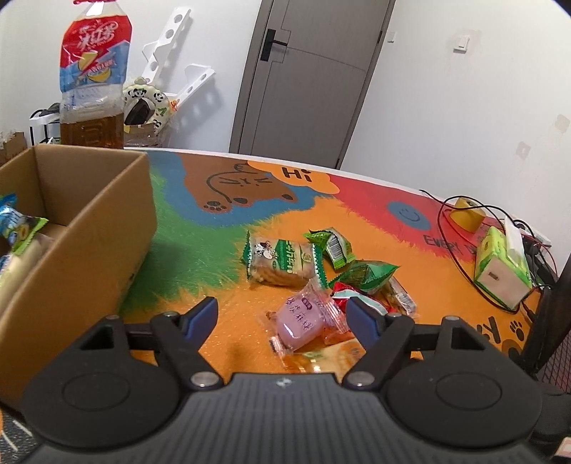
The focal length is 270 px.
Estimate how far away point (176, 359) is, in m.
0.067
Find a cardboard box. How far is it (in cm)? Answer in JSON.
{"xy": [100, 234], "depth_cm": 13.1}
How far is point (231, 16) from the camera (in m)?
1.224
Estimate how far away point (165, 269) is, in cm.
23.1
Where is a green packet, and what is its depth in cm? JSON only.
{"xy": [330, 240], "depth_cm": 28.3}
